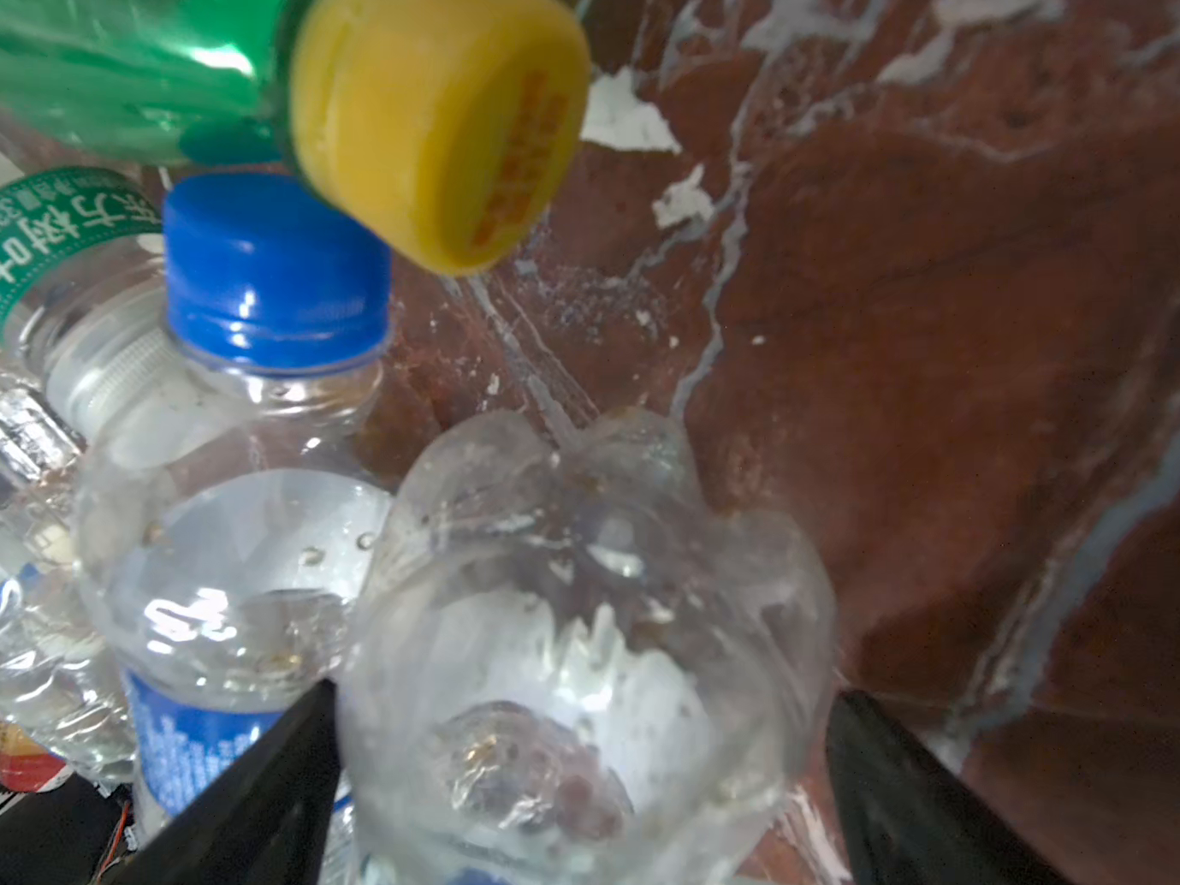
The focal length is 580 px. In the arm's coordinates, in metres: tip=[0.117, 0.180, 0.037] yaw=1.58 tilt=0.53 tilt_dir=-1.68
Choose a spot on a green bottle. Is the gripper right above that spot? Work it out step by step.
Green bottle: at (214, 15)
Spot straight below the gripper: (571, 717)
Error right in the picture ≈ -0.030 m
Error up in the picture ≈ 0.092 m
Picture right, in the arm's axes = (cos(yaw), sin(yaw)) = (cos(1.58), sin(1.58)) = (-0.009, 1.000)
Picture up, in the arm's axes = (-sin(yaw), cos(yaw)) = (-1.000, -0.009)
Move = error right × picture right + error up × picture up = -0.030 × (-0.009, 1.000) + 0.092 × (-1.000, -0.009) = (-0.092, -0.031) m
Goal = tip + move = (0.117, 0.180) + (-0.092, -0.031) = (0.025, 0.149) m
Length of the move = √((-0.092)² + (-0.031)²) = 0.097 m
Lined up (within 0.02 m)? 0.097 ≥ 0.02, so no
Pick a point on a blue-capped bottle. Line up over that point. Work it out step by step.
Blue-capped bottle: at (231, 504)
Spot straight below the gripper: (571, 717)
Error right in the picture ≈ -0.055 m
Error up in the picture ≈ 0.030 m
Picture right, in the arm's axes = (cos(yaw), sin(yaw)) = (cos(1.58), sin(1.58)) = (-0.009, 1.000)
Picture up, in the arm's axes = (-sin(yaw), cos(yaw)) = (-1.000, -0.009)
Move = error right × picture right + error up × picture up = -0.055 × (-0.009, 1.000) + 0.030 × (-1.000, -0.009) = (-0.030, -0.055) m
Goal = tip + move = (0.117, 0.180) + (-0.030, -0.055) = (0.087, 0.125) m
Length of the move = √((-0.030)² + (-0.055)²) = 0.063 m
Lined up already (within 0.02 m)? 0.063 ≥ 0.02, so no
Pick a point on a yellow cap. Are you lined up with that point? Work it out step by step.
Yellow cap: at (436, 55)
Spot straight below the gripper: (571, 717)
Error right in the picture ≈ -0.005 m
Error up in the picture ≈ 0.088 m
Picture right, in the arm's axes = (cos(yaw), sin(yaw)) = (cos(1.58), sin(1.58)) = (-0.009, 1.000)
Picture up, in the arm's axes = (-sin(yaw), cos(yaw)) = (-1.000, -0.009)
Move = error right × picture right + error up × picture up = -0.005 × (-0.009, 1.000) + 0.088 × (-1.000, -0.009) = (-0.088, -0.006) m
Goal = tip + move = (0.117, 0.180) + (-0.088, -0.006) = (0.029, 0.174) m
Length of the move = √((-0.088)² + (-0.006)²) = 0.088 m
Lined up (within 0.02 m)? 0.088 ≥ 0.02, so no
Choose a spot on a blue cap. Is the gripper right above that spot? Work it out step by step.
Blue cap: at (276, 269)
Spot straight below the gripper: (571, 717)
Error right in the picture ≈ -0.040 m
Error up in the picture ≈ 0.066 m
Picture right, in the arm's axes = (cos(yaw), sin(yaw)) = (cos(1.58), sin(1.58)) = (-0.009, 1.000)
Picture up, in the arm's axes = (-sin(yaw), cos(yaw)) = (-1.000, -0.009)
Move = error right × picture right + error up × picture up = -0.040 × (-0.009, 1.000) + 0.066 × (-1.000, -0.009) = (-0.066, -0.041) m
Goal = tip + move = (0.117, 0.180) + (-0.066, -0.041) = (0.051, 0.139) m
Length of the move = √((-0.066)² + (-0.041)²) = 0.078 m
Lined up (within 0.02 m)? 0.078 ≥ 0.02, so no
